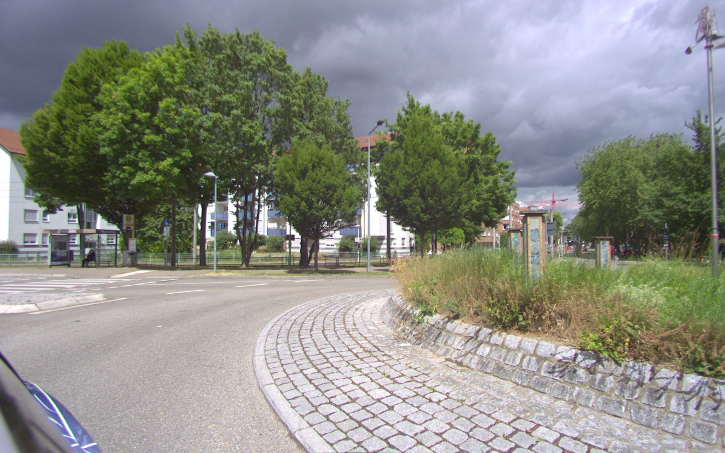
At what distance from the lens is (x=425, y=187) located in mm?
20321

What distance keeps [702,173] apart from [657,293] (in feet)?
153

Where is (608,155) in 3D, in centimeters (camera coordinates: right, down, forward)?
(4228, -1141, 6317)

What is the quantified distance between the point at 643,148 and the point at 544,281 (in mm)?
72684

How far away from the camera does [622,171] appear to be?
58275 millimetres

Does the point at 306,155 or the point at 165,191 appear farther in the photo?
the point at 165,191

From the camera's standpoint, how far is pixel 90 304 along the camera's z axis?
31.7 ft

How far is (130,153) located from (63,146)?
538 centimetres

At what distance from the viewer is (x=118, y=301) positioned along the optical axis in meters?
10.4

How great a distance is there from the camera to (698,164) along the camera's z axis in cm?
3698

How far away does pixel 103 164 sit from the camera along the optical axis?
23453 mm

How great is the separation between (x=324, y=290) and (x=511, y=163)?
26.7m

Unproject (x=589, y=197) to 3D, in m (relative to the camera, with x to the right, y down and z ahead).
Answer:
(39.69, -4.64, 64.20)

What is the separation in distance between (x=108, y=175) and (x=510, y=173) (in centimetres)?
2834

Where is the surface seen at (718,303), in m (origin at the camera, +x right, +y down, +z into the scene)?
(3.32, 0.70, 3.46)

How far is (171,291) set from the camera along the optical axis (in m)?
13.4

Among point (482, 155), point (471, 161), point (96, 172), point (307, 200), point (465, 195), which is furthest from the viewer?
point (482, 155)

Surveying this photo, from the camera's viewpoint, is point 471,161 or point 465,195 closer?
point 465,195

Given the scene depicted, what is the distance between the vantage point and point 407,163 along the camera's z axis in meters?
21.4

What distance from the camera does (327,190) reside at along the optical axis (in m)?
18.8

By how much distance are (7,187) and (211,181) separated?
1473 inches

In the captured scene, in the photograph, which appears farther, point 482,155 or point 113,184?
point 482,155

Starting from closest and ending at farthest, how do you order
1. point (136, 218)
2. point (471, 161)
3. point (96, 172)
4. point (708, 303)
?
1. point (708, 303)
2. point (96, 172)
3. point (136, 218)
4. point (471, 161)
